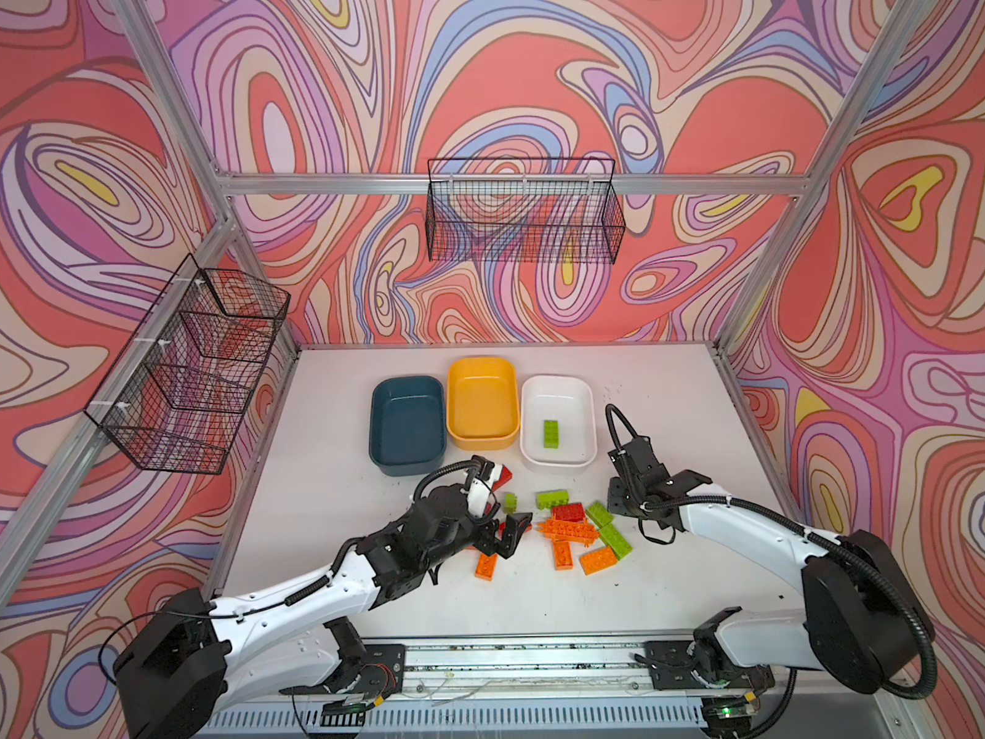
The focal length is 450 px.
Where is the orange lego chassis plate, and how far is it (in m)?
(580, 531), 0.884 m
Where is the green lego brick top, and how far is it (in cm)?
(542, 500), 93.0 cm
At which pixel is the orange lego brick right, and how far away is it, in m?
(592, 562), 0.851 m
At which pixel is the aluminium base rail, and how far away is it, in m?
(591, 682), 0.737 m
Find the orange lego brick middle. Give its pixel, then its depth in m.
(562, 553), 0.868 m
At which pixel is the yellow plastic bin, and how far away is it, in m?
(484, 399), 1.110 m
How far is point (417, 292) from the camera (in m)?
1.166
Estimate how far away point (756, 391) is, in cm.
115.1
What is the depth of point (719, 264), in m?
1.110
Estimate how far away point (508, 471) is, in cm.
98.2
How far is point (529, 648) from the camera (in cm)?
78.1
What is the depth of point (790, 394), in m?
1.011
